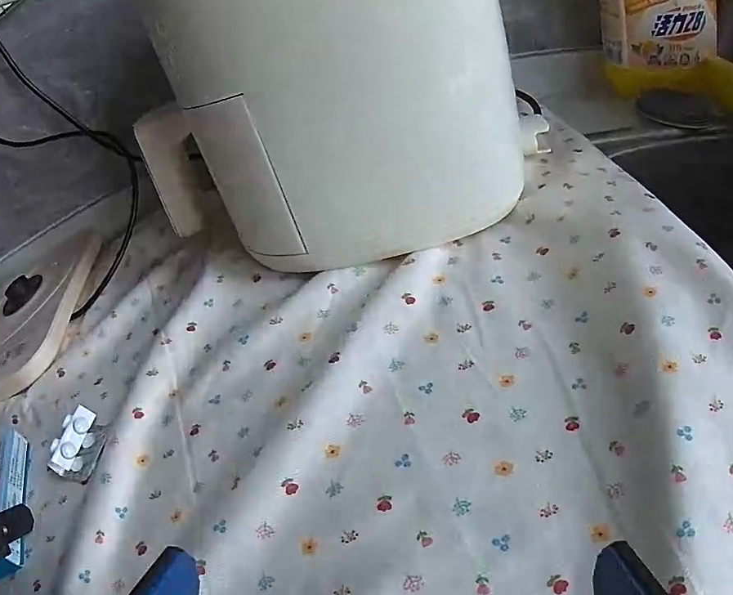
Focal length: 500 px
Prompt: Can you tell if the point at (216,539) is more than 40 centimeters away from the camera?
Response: No.

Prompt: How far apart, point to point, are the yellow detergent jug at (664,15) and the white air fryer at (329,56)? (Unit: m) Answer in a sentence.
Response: The white air fryer at (329,56) lies at a distance from the yellow detergent jug at (664,15) of about 0.39 meters.

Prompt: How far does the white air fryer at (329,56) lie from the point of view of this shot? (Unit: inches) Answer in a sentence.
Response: The white air fryer at (329,56) lies at roughly 9 inches from the camera.

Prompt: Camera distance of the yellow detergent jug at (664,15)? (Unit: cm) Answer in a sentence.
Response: From the viewpoint of this photo, the yellow detergent jug at (664,15) is 39 centimeters away.

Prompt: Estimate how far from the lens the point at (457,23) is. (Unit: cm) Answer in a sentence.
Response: From the lens, the point at (457,23) is about 24 centimeters away.

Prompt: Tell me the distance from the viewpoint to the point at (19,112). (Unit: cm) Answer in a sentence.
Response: The point at (19,112) has a depth from the camera of 42 centimeters.

